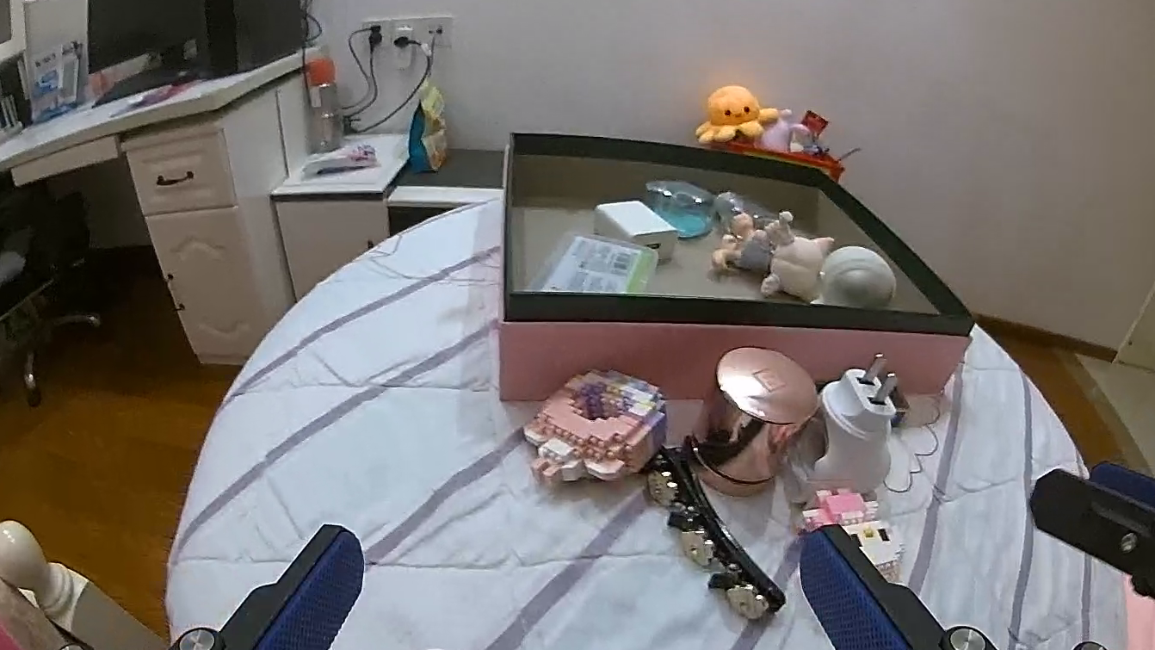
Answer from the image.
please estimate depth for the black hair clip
approx. 21.6 centimetres
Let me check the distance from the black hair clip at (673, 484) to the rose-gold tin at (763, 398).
approx. 5.2 centimetres
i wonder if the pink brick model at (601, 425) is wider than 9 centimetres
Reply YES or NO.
NO
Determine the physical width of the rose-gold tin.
approx. 4.1 centimetres
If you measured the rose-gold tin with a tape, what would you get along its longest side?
approx. 6.5 centimetres
